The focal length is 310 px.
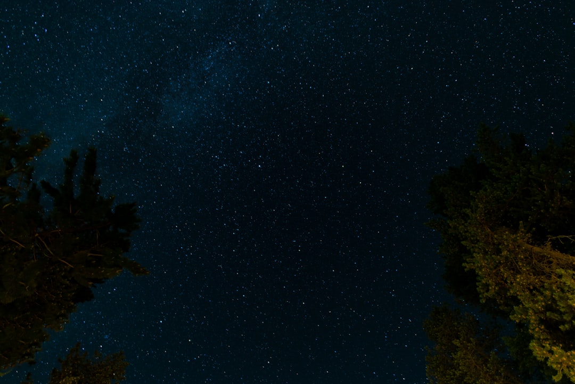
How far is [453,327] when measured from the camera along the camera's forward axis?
9.20 meters

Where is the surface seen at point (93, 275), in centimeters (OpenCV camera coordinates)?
(-299, 128, 484)

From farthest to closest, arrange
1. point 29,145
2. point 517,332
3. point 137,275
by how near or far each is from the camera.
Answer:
point 517,332 > point 137,275 > point 29,145

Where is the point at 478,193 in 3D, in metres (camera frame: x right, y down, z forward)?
(3.95, 0.03, 6.48)

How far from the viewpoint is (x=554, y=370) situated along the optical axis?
6.45 m

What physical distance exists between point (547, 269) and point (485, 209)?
4.73 feet

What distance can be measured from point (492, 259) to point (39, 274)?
770cm

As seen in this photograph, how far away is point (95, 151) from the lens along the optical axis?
5469mm

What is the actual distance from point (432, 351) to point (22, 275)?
10090 millimetres

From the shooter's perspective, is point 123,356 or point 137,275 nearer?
point 137,275

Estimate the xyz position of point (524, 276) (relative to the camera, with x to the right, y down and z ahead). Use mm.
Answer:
(4183, 1484, 5520)

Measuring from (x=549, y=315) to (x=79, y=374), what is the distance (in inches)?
394

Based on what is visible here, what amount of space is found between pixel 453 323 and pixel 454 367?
3.78 feet

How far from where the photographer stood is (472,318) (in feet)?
30.0

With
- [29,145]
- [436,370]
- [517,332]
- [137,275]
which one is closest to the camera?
[29,145]

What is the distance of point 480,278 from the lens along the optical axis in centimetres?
620

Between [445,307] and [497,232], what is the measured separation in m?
4.40

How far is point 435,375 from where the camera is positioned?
898cm

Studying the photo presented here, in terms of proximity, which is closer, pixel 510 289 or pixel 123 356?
pixel 510 289

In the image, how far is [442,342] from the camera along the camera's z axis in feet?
30.2

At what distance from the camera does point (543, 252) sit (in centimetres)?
559

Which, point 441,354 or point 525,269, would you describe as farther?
point 441,354

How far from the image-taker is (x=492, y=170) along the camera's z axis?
21.3 ft
